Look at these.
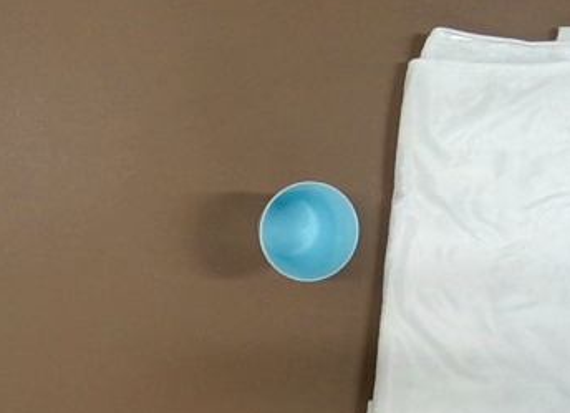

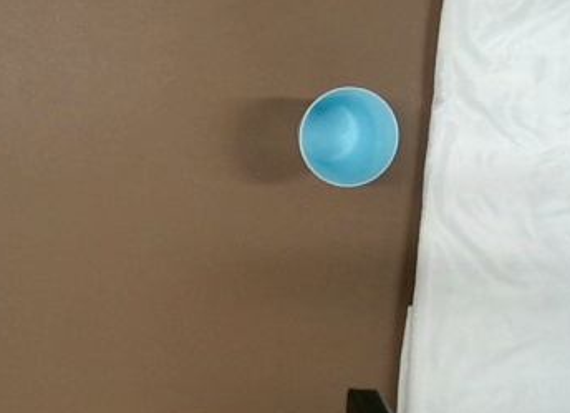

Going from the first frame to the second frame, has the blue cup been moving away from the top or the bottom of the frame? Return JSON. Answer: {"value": "the bottom"}
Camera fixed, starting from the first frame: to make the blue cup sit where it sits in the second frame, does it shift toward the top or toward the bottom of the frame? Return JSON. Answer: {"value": "toward the top"}
